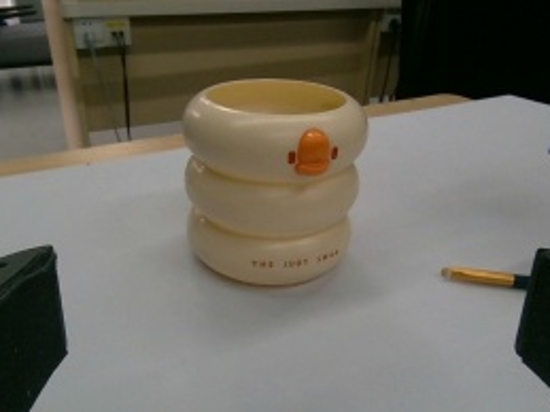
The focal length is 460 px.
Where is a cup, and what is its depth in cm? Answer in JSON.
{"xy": [275, 181], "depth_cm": 23.1}
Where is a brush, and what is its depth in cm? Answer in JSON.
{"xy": [480, 279], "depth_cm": 27.1}
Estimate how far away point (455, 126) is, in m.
0.529
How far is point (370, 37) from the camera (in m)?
1.793
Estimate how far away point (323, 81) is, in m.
1.842
